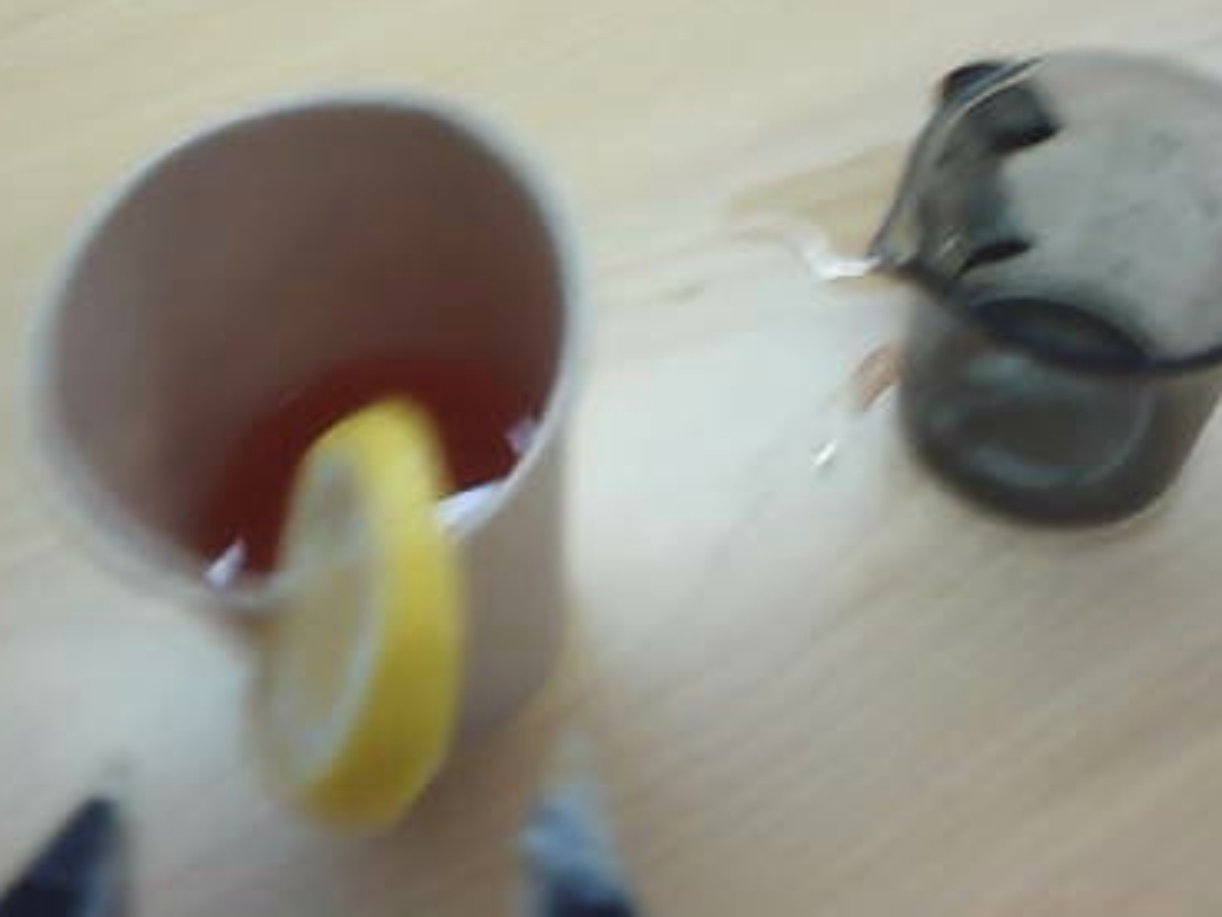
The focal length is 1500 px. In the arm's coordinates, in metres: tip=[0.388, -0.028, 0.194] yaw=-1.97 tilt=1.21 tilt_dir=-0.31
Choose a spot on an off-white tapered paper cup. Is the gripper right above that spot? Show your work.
Off-white tapered paper cup: pixel (323, 370)
Spot straight below the gripper: below the picture
Error right in the picture ≈ -0.039 m
Error up in the picture ≈ 0.116 m
Picture right, in the arm's axes = (cos(yaw), sin(yaw)) = (cos(-1.97), sin(-1.97)) = (-0.389, -0.921)
Picture up, in the arm's axes = (-sin(yaw), cos(yaw)) = (0.921, -0.389)
Move = error right × picture right + error up × picture up = -0.039 × (-0.389, -0.921) + 0.116 × (0.921, -0.389) = (0.122, -0.009) m
New position = tip + move = (0.388, -0.028) + (0.122, -0.009) = (0.510, -0.037) m
Length of the move = √(0.122² + (-0.009)²) = 0.122 m
Lined up (within 0.02 m)? 0.122 ≥ 0.02, so no
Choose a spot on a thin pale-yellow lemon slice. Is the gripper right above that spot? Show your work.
Thin pale-yellow lemon slice: pixel (363, 612)
Spot straight below the gripper: below the picture
Error right in the picture ≈ -0.013 m
Error up in the picture ≈ 0.040 m
Picture right, in the arm's axes = (cos(yaw), sin(yaw)) = (cos(-1.97), sin(-1.97)) = (-0.389, -0.921)
Picture up, in the arm's axes = (-sin(yaw), cos(yaw)) = (0.921, -0.389)
Move = error right × picture right + error up × picture up = -0.013 × (-0.389, -0.921) + 0.040 × (0.921, -0.389) = (0.042, -0.004) m
New position = tip + move = (0.388, -0.028) + (0.042, -0.004) = (0.430, -0.032) m
Length of the move = √(0.042² + (-0.004)²) = 0.042 m
Lined up (within 0.02 m)? 0.042 ≥ 0.02, so no
